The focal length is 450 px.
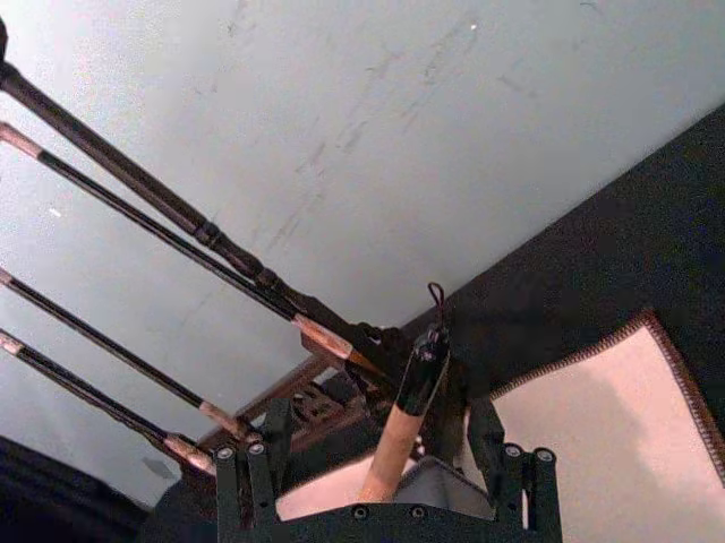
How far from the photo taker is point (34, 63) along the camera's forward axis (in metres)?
0.378

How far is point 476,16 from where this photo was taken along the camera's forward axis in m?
0.293

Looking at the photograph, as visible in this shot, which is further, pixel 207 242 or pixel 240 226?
pixel 240 226

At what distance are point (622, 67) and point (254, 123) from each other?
0.274 meters

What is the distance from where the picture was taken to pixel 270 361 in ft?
1.859

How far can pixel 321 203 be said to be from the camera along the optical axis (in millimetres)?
405

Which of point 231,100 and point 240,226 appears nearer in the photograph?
point 231,100

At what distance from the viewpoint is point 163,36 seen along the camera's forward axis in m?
0.341

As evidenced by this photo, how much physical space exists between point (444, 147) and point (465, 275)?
0.126 metres

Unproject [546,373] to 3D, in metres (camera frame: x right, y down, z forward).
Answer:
(0.109, 0.060, 0.259)

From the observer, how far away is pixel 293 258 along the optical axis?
45.2cm

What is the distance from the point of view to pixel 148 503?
97.0 centimetres

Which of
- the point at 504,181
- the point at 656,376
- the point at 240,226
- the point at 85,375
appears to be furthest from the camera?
the point at 85,375

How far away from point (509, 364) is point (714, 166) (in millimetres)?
168

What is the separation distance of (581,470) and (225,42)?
1.181 ft

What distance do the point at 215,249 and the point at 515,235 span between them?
0.839 feet

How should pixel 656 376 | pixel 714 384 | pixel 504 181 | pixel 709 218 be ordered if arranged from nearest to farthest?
pixel 714 384
pixel 656 376
pixel 709 218
pixel 504 181

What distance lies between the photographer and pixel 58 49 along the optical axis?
366mm

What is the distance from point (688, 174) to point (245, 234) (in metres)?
0.362

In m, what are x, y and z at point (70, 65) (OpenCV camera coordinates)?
(-0.243, -0.175, 0.372)

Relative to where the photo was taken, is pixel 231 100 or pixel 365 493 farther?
pixel 231 100

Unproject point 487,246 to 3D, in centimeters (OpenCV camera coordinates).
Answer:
(11.3, -2.3, 39.6)

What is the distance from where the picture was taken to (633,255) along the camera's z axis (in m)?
0.265
